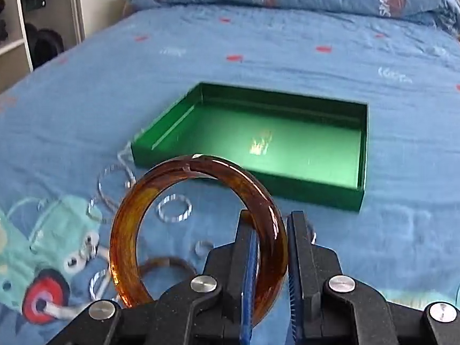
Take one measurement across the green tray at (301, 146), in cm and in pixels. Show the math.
True size ≈ 31.4 cm
Edges: (147, 127), (365, 158)
Apparent size = √((365 - 147)² + (158 - 127)²) = 220 px
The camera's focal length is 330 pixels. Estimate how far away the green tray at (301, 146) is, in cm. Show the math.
Depth = focal length × true size / apparent size = 330 × 31.4 / 220 = 47.1 cm
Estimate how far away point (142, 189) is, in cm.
12.5
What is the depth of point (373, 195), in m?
0.386
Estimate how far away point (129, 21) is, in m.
1.204
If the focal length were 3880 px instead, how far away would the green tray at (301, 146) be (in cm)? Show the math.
Depth = focal length × true size / apparent size = 3880 × 31.4 / 220 = 553.8 cm
